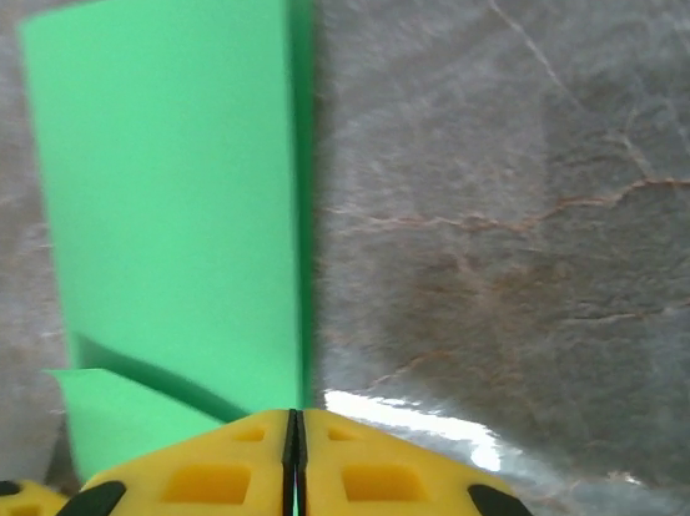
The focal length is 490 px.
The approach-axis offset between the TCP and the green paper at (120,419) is 47 mm.
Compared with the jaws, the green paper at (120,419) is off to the left.
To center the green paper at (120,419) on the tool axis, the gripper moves 56 mm to the left and 45 mm down.
